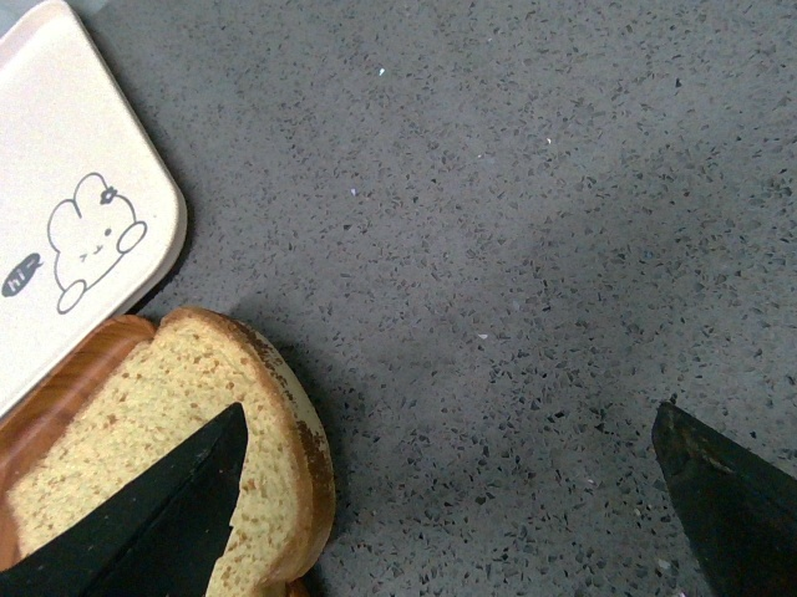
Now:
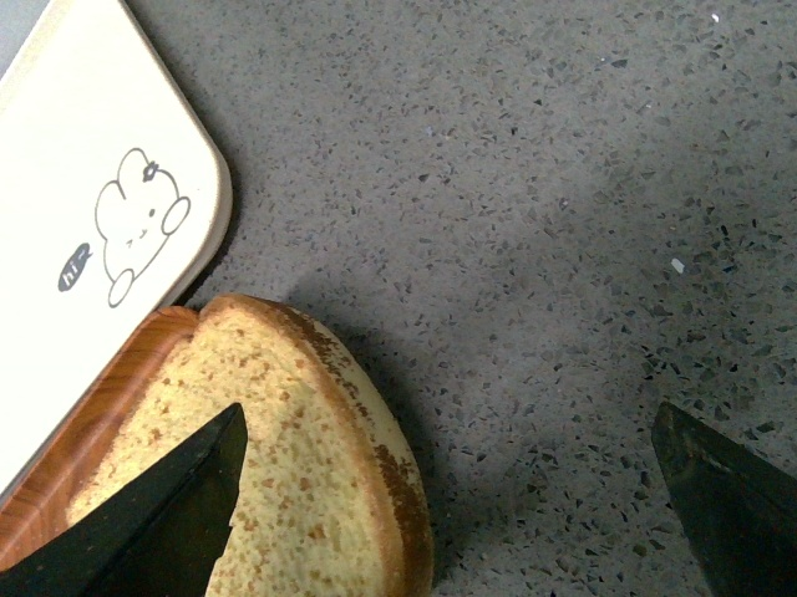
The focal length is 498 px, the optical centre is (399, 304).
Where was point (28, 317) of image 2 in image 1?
out of view
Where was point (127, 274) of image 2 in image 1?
[79, 284]
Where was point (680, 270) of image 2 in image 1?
[517, 308]
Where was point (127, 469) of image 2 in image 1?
[79, 450]
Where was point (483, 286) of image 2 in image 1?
[386, 312]
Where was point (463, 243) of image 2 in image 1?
[373, 279]
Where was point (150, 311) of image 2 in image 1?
[103, 318]
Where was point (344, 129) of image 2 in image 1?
[287, 182]
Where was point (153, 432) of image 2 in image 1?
[109, 417]
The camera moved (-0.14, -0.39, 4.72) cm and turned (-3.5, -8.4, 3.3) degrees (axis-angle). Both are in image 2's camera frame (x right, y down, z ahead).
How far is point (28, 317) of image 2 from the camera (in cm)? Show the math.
Match in image 1: out of view, so can't triangulate
Depth by eye ≈ 27.7 cm
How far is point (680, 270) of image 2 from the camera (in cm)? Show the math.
Match in image 1: (517, 308)
Lens distortion: small
With the camera's turn undone = (517, 308) rotated by (3.5, 8.4, -3.3) degrees = (597, 268)
Disparity in x = 597 − 680 = -83 px
Pixels from centre = 597 − 399 = 198 px
Depth = (focal length × move right − pixels from centre × move ahead) / disparity = (498 × (-0.14) − 198 × 4.72) / (-83) = (-69.72 − 934.56) / (-83) = -1004.28 / (-83) = 12.1 cm
